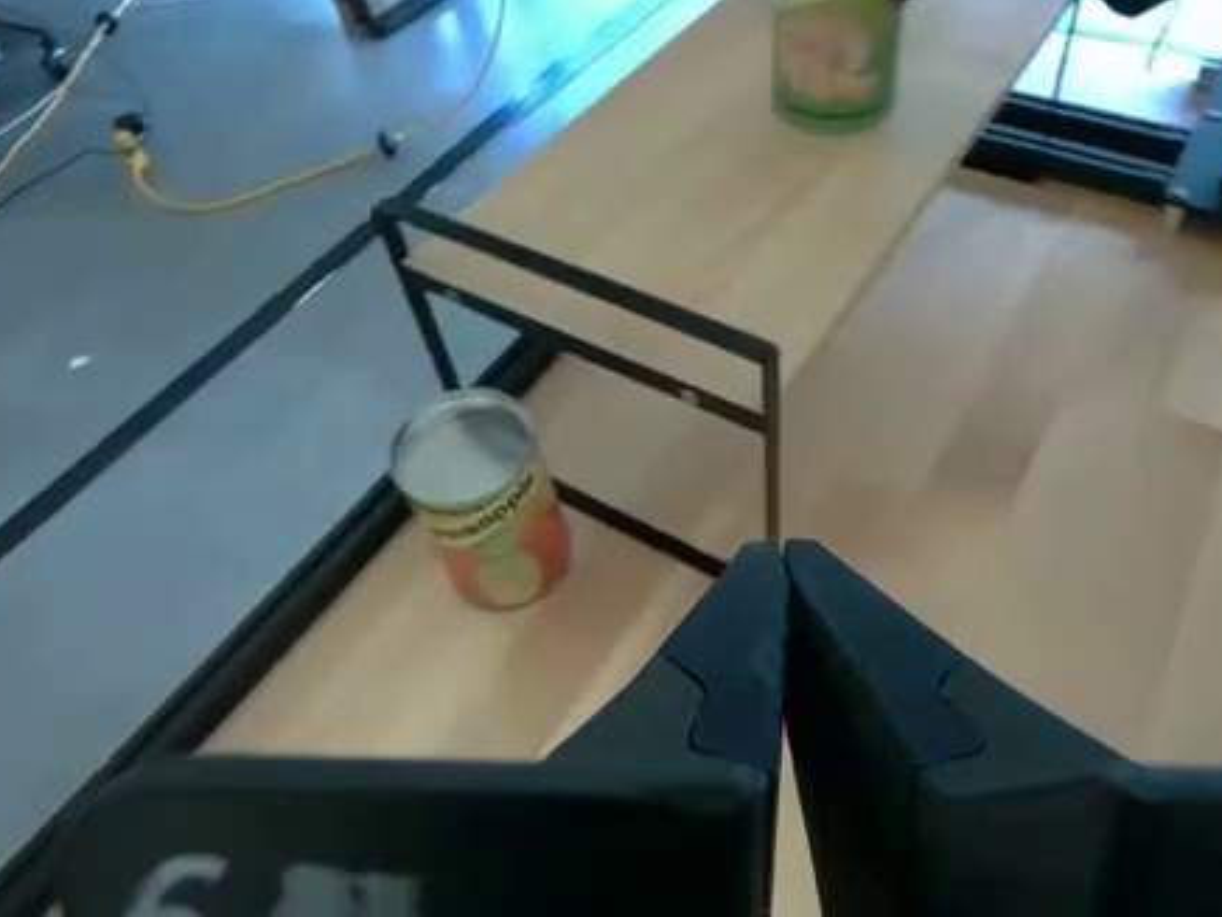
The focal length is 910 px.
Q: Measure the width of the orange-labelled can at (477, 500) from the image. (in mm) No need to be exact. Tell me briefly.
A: That'd be about 60 mm.
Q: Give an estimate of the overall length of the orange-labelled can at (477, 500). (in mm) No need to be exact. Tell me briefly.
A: I'd put the orange-labelled can at (477, 500) at 115 mm.
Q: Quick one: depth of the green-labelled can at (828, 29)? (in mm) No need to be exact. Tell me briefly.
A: Roughly 436 mm.
